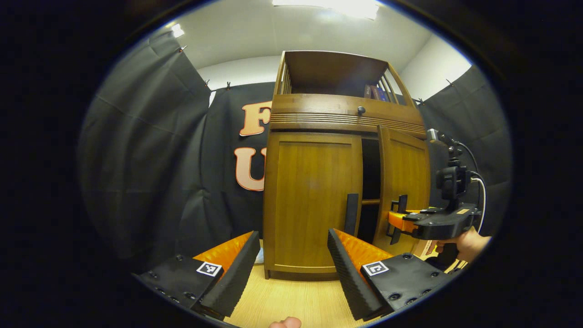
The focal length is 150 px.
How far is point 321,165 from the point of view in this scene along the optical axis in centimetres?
40.3

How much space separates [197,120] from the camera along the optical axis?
2.918 feet

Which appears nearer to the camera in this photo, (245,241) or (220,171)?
(245,241)

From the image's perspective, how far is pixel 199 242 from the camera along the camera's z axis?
73.6 cm

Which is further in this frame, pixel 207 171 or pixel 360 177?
pixel 207 171

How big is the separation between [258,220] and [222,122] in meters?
0.90

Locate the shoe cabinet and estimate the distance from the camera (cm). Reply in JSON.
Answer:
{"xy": [314, 191], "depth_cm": 39.7}

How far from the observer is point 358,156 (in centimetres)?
39.4

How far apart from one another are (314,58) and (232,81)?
943mm

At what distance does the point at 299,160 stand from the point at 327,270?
42.5cm

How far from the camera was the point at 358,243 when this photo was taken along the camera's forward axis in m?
0.10

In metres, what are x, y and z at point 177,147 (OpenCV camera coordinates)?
(-0.704, -0.134, 0.696)

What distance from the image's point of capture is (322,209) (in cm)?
38.8

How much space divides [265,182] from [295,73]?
30.46 inches

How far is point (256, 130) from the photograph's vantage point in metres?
0.95

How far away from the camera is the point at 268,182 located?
0.41 metres

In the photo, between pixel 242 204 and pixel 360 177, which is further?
pixel 242 204

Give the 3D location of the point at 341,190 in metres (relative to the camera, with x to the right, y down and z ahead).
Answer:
(0.142, 0.076, 0.389)
